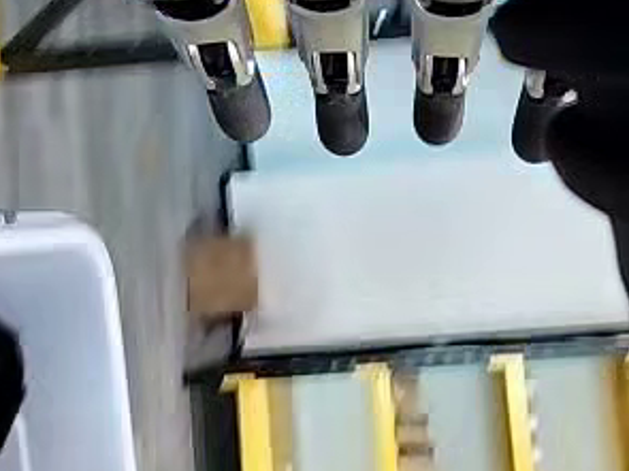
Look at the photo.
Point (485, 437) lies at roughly 1614 mm from the camera.
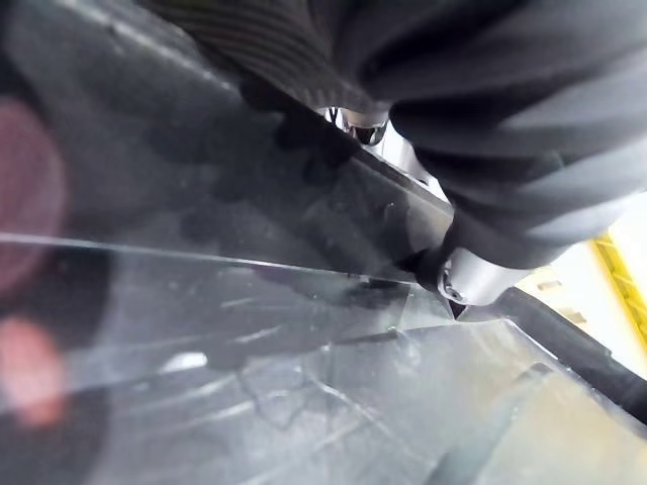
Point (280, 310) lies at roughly 97 mm from the camera.
